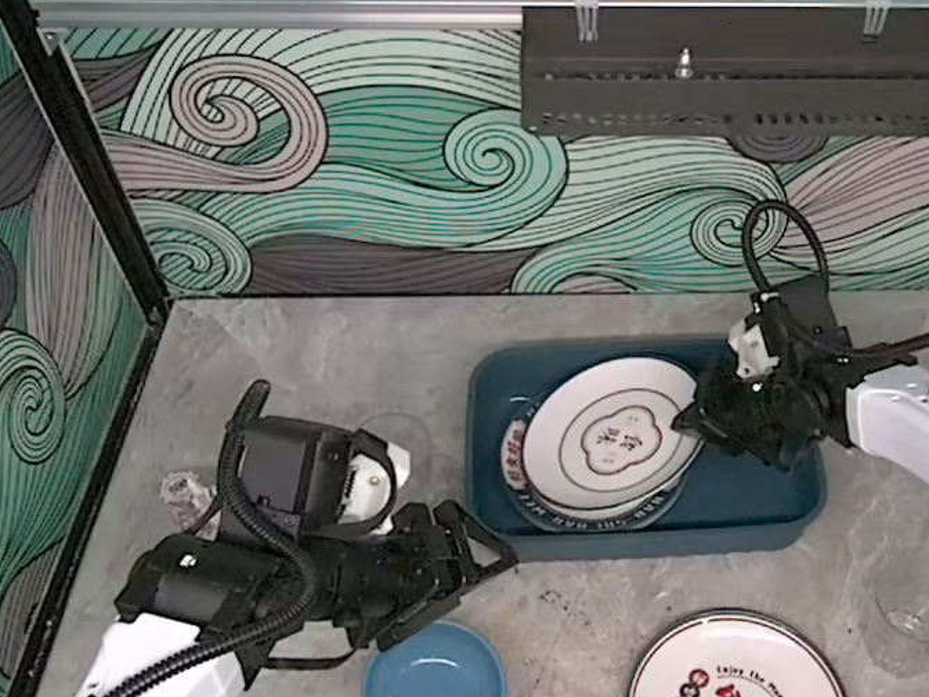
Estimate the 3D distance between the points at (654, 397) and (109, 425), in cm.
64.5
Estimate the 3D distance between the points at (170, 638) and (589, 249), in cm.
79.9
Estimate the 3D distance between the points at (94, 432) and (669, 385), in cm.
65.9
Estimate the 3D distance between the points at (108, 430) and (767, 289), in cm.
80.0
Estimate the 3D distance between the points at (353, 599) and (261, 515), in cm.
9.1
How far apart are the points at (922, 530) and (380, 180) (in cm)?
71.8
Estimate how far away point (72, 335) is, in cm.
110.1
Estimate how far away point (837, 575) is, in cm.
100.5
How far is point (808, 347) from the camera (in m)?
0.802
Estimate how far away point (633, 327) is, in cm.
122.9
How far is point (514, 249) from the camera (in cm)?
122.1
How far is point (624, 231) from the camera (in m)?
1.227
